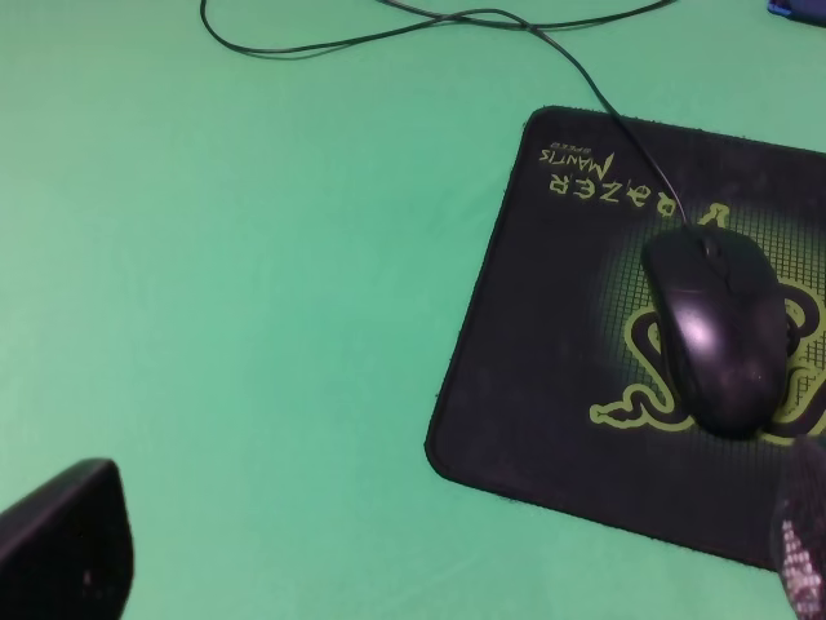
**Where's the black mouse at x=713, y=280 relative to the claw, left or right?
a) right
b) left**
a)

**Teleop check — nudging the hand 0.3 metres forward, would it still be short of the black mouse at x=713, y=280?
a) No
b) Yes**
a)

